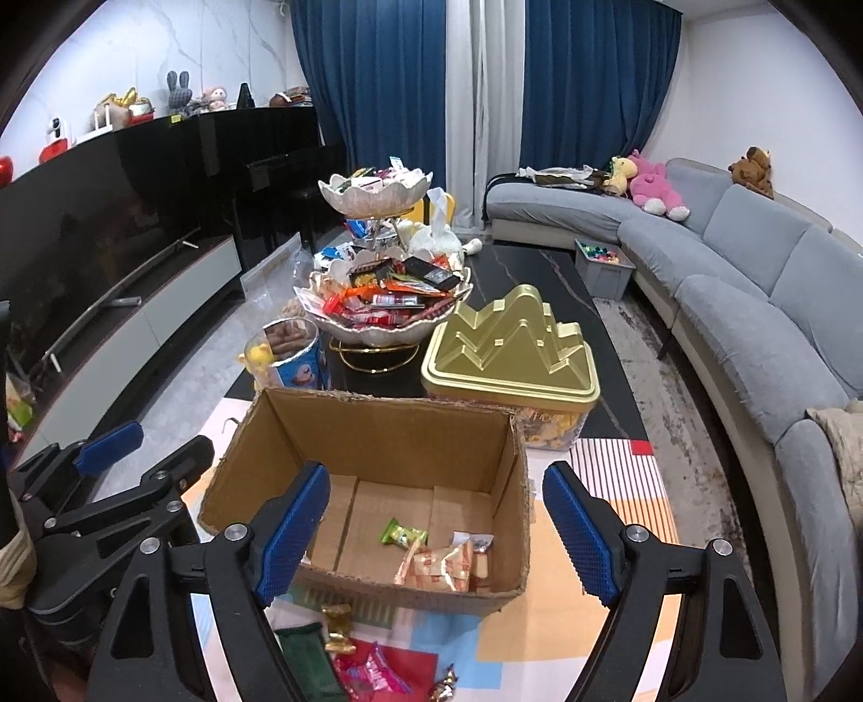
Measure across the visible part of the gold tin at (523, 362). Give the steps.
True size ≈ 19.4 cm
Opposite edges: (445, 322), (597, 400)
Size in the image = √((597 - 445)² + (400 - 322)²) = 171 px
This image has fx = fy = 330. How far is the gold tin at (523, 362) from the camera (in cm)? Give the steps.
Distance = focal length × true size / size in the image = 330 × 19.4 / 171 = 37.4 cm
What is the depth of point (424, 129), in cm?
195.4
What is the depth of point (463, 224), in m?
2.325
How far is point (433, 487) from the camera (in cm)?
35.9
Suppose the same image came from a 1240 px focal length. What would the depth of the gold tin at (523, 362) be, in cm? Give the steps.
Distance = focal length × true size / size in the image = 1240 × 19.4 / 171 = 140.7 cm
